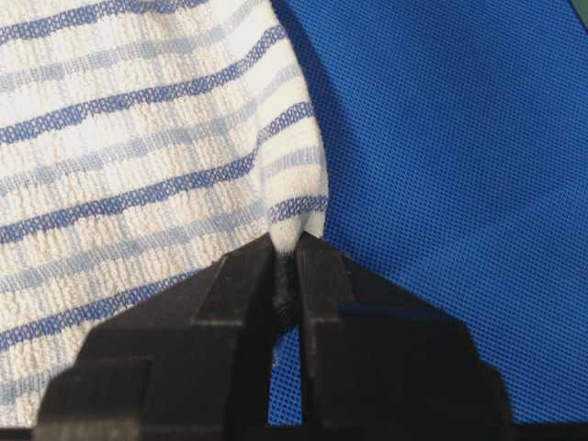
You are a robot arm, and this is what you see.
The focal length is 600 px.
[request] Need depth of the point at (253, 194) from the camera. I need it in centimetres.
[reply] Somewhere near 18.0 centimetres.
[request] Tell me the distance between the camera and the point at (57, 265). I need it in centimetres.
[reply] It's 16.9 centimetres away.
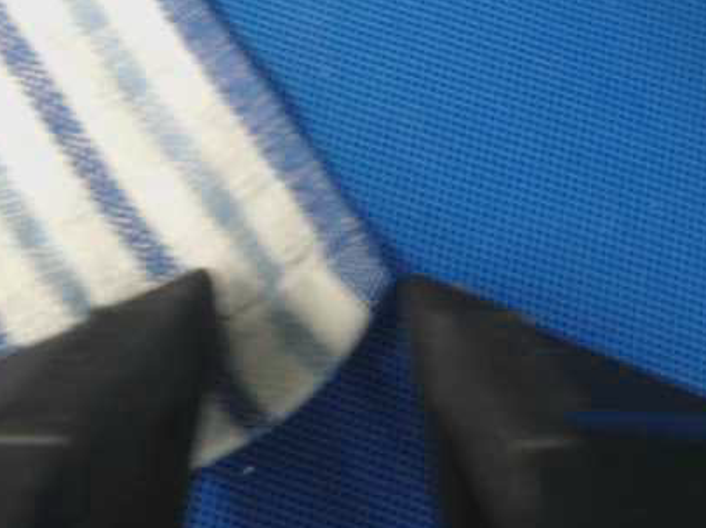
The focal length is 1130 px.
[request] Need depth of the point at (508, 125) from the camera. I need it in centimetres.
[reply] Somewhere near 17.4 centimetres.
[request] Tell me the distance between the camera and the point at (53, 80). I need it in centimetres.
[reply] It's 16.4 centimetres away.
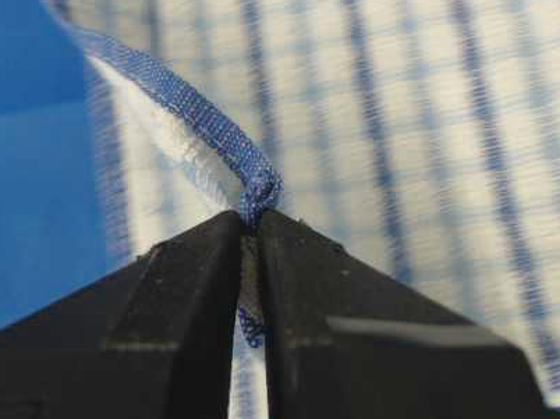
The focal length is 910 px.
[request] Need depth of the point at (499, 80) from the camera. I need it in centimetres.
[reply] Somewhere near 22.2 centimetres.
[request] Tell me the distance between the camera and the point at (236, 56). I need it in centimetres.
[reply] It's 23.6 centimetres away.
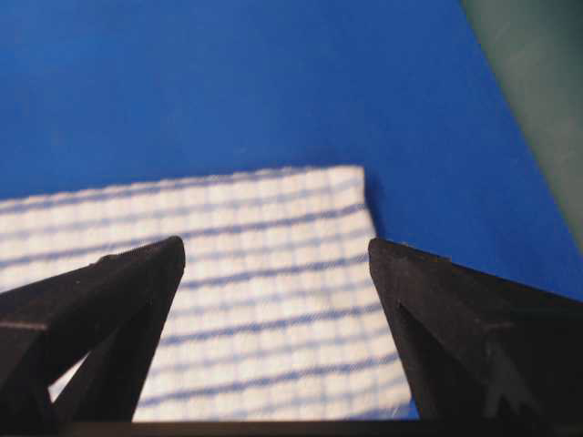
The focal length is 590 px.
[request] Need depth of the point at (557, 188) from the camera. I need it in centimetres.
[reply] Somewhere near 34.1 centimetres.
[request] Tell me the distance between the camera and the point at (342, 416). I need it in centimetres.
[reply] It's 28.1 centimetres away.
